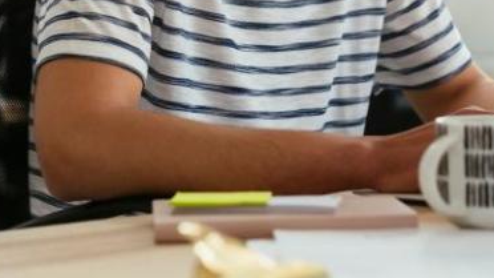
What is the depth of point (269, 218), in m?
1.14
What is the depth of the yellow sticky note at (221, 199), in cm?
117.9
